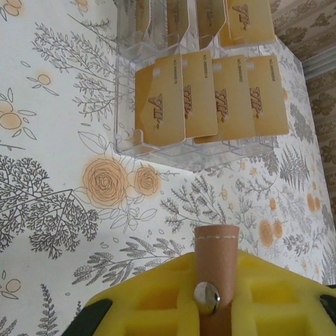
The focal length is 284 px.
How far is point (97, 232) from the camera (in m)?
0.212
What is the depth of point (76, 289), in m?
0.191
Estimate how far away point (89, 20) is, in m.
0.252
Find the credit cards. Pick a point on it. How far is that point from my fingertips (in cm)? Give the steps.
Where the fingertips would meet: at (215, 265), depth ~ 9.4 cm
Credit cards: at (197, 96), depth ~ 25.4 cm
Ahead = object depth - fingertip depth = 25.4 - 9.4 = 16.0 cm
Right of the fingertips ~ -1.4 cm
Down from the fingertips ~ -9.3 cm
Total distance = sqrt(ahead**2 + right**2 + down**2) = sqrt(16.0**2 + (-1.4)**2 + (-9.3)**2) = 18.6 cm
